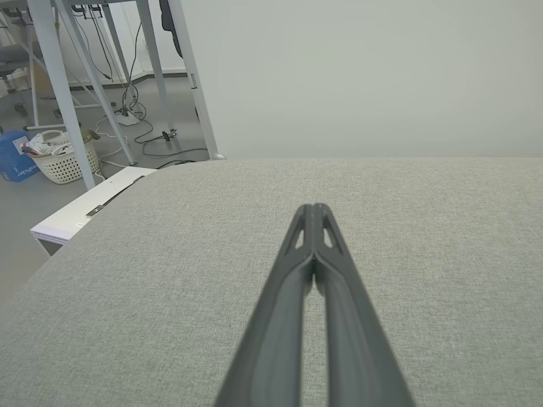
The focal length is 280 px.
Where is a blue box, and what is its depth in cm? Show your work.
Location: (17, 167)
Edge pixels: (2, 134), (20, 181)
Span in the image = √((20 − 2)² + (181 − 134)²) = 50 px
Actual span ≈ 22.6 cm
Depth = focal length × actual span / span in the image = 280 × 22.6 / 50 = 126.6 cm
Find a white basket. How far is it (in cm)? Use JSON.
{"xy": [60, 168], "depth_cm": 116.1}
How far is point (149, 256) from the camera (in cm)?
29.7
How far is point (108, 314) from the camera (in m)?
0.242
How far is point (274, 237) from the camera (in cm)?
30.1
